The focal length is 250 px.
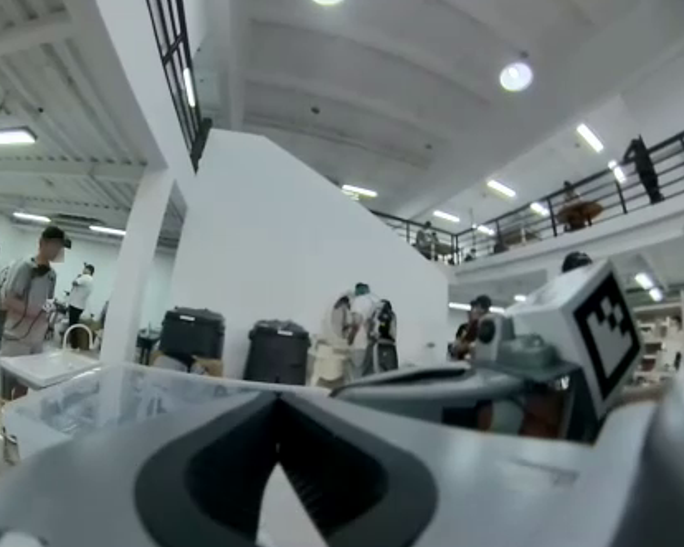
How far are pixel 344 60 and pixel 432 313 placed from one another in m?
5.223

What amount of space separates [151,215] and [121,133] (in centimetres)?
94.5

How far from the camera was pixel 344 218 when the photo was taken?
11.973 ft

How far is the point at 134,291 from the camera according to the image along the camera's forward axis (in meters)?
1.585

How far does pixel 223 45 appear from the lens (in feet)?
9.506

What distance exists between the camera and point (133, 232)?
1.649 m

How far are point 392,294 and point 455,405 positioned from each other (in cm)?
372.3

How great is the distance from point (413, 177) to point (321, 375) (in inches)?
301.58

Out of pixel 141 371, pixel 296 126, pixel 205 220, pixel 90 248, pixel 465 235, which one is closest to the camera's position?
pixel 141 371

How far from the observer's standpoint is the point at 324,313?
10.634ft

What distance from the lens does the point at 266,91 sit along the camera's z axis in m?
5.034

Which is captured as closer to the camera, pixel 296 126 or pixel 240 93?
pixel 240 93

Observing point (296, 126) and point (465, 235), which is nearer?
point (296, 126)

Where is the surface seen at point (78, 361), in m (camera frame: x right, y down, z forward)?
(-1.942, 0.703, 1.149)

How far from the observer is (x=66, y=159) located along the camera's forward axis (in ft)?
5.594

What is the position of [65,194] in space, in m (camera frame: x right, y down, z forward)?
(-4.645, -1.458, 2.489)

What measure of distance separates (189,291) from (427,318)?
3474 mm

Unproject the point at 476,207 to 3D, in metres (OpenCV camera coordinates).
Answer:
(5.358, -2.526, 9.617)

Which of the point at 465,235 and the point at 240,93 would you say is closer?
the point at 240,93

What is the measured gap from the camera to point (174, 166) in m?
2.005

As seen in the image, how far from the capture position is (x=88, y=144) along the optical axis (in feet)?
5.217

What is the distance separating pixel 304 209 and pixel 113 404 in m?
3.245

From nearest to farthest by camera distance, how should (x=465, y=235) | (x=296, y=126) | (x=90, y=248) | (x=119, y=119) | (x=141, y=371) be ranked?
1. (x=141, y=371)
2. (x=119, y=119)
3. (x=90, y=248)
4. (x=296, y=126)
5. (x=465, y=235)
